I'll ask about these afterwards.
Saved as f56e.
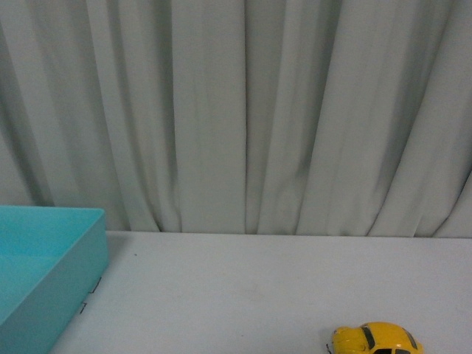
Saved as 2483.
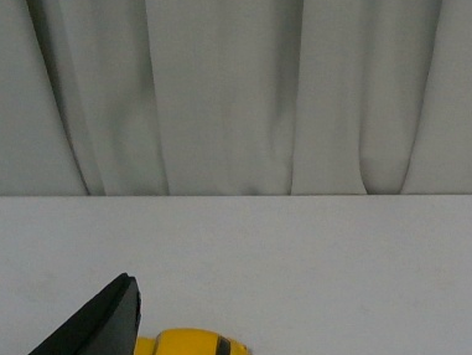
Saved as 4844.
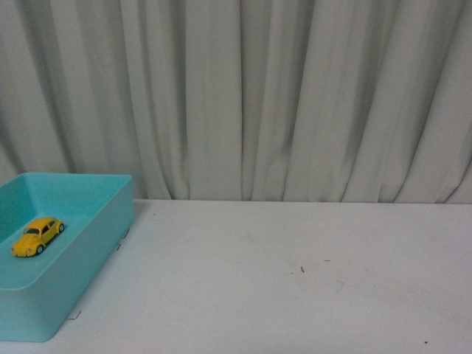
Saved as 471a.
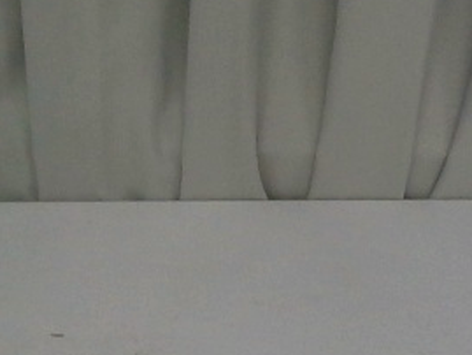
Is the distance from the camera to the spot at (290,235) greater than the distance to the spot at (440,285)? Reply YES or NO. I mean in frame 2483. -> YES.
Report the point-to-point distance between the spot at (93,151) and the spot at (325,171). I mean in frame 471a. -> 209 mm.
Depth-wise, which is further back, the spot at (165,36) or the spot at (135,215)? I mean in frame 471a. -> The spot at (135,215).
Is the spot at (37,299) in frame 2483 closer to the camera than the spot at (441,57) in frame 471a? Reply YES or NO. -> YES.
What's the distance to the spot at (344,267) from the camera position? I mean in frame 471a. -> 625 mm.
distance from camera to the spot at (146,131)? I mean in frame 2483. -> 547 mm.
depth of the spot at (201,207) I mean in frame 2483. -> 577 mm.
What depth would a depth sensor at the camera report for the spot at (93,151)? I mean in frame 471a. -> 616 mm.
